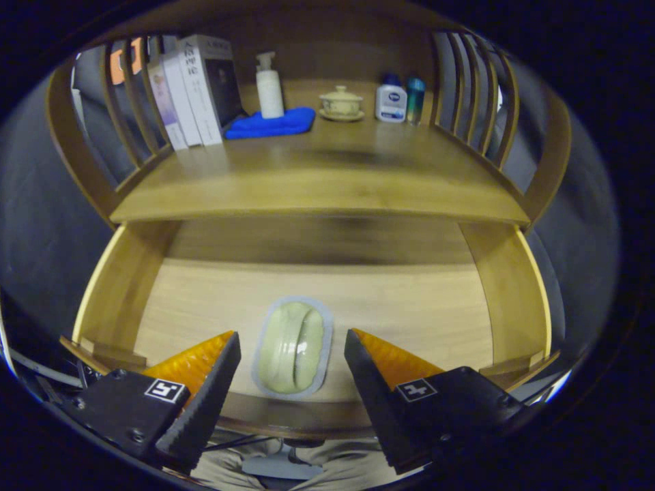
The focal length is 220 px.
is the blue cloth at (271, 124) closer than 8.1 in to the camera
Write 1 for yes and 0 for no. 0
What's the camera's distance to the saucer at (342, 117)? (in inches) about 13.1 in
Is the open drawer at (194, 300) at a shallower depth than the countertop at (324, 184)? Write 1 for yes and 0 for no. 0
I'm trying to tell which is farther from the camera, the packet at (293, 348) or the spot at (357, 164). the spot at (357, 164)
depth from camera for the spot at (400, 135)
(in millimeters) about 318 mm
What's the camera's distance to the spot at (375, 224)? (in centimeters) about 34.1 cm
